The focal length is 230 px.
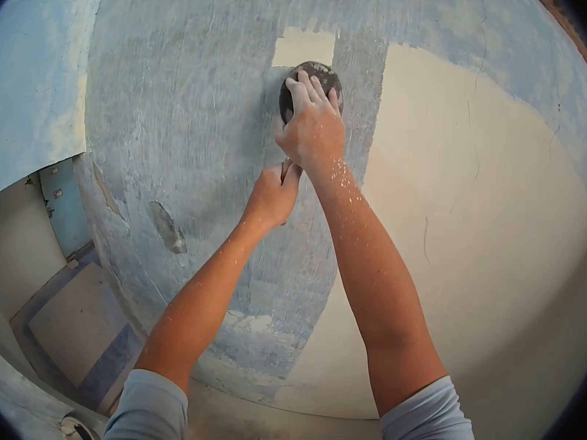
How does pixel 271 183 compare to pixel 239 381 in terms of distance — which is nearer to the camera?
pixel 271 183

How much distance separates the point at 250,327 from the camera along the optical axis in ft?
2.576

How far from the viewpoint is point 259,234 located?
30.9cm

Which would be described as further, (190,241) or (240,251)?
(190,241)

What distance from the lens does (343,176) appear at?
29.8 centimetres

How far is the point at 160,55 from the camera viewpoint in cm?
36.5

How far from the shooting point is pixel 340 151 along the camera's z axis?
314 mm

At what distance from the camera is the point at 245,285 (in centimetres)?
66.4

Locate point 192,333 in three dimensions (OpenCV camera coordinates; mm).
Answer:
(-130, 152, 249)

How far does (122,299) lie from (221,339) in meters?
0.716

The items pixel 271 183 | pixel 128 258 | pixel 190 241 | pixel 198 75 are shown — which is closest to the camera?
pixel 271 183

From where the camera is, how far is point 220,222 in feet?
1.864

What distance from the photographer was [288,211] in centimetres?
32.7

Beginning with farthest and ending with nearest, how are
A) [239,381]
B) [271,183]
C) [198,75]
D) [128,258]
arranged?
[239,381]
[128,258]
[198,75]
[271,183]

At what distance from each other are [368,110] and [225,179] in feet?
1.142

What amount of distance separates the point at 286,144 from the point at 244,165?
0.199m

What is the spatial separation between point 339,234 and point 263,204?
113 mm

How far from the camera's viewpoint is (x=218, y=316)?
0.909 ft

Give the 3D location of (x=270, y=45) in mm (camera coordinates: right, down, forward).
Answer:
(-39, -334, 336)

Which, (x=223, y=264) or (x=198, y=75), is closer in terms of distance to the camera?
(x=223, y=264)

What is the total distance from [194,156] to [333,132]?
356mm

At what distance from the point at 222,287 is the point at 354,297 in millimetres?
172

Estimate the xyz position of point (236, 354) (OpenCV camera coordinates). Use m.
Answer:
(-0.267, 0.664, 0.938)
